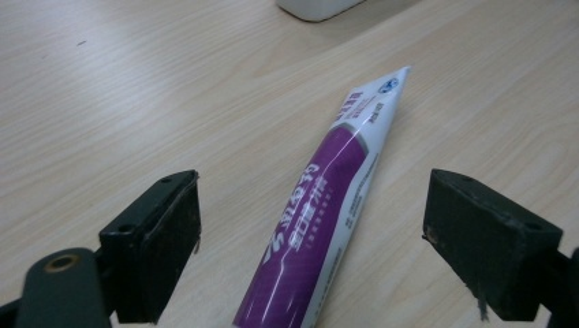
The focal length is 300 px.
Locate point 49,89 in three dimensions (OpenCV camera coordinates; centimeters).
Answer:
(-19.8, -6.2, 24.3)

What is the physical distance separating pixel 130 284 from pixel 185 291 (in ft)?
0.28

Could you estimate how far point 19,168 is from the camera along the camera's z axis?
19.3 cm

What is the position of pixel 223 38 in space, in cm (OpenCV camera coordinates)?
(-6.0, -11.3, 26.7)

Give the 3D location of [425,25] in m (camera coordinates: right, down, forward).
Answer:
(0.121, -0.124, 0.263)

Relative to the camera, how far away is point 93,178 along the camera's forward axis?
18.4 cm

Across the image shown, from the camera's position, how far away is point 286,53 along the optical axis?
24.8 centimetres

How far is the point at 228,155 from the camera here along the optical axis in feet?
0.62

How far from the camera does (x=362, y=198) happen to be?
15.0 cm

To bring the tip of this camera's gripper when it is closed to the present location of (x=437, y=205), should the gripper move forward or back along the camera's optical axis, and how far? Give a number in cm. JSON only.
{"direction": "back", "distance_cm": 2.5}

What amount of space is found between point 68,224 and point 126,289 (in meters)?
0.14

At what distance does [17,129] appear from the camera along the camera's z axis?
217 mm

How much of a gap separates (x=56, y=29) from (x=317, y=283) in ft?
1.20

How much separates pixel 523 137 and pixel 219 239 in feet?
0.64

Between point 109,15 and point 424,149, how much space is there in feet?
1.12

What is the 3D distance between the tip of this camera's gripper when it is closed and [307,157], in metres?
0.07

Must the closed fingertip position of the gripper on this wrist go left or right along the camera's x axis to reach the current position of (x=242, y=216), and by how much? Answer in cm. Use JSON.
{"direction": "left", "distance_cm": 3.5}

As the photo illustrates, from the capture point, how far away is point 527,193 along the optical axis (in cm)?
16.2

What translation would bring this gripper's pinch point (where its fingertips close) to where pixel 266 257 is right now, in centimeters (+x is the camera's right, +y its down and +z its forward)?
(-1.9, 3.1, 1.0)

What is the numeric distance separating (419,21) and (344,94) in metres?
0.12

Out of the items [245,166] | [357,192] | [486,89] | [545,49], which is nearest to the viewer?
[357,192]

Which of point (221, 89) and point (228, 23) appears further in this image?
point (228, 23)

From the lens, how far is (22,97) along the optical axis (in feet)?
0.78

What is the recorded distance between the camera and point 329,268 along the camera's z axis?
0.13 meters

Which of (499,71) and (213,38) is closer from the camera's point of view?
(499,71)

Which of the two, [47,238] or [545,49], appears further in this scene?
[545,49]

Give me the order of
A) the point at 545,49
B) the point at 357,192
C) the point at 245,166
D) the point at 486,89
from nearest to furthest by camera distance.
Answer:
the point at 357,192 → the point at 245,166 → the point at 486,89 → the point at 545,49
